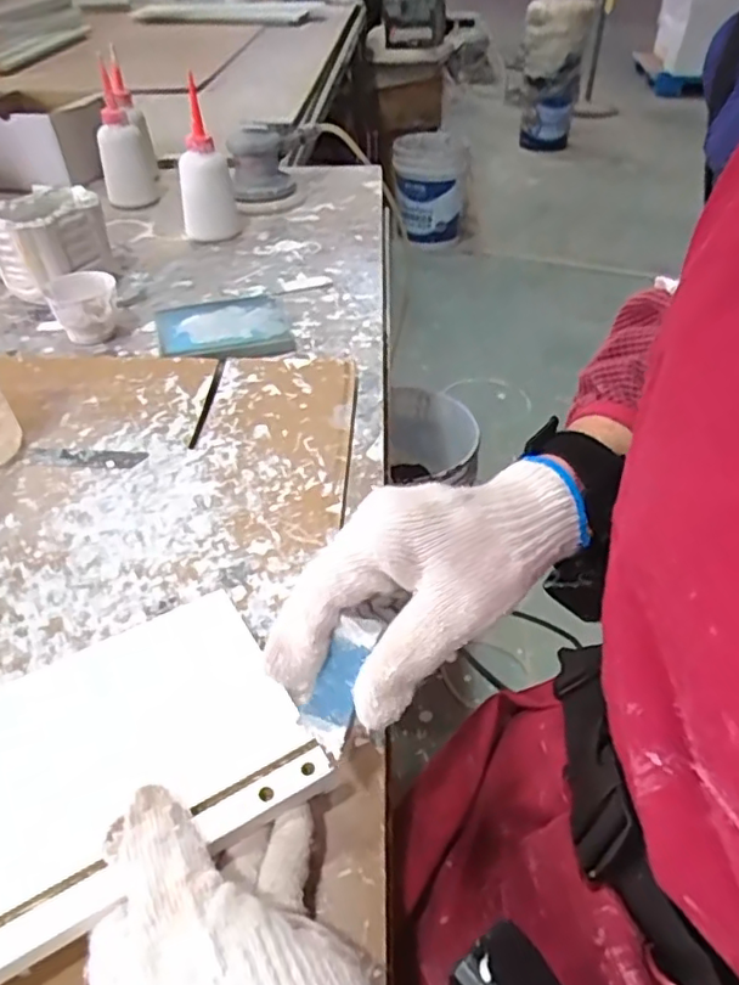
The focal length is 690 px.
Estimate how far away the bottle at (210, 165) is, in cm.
80.9
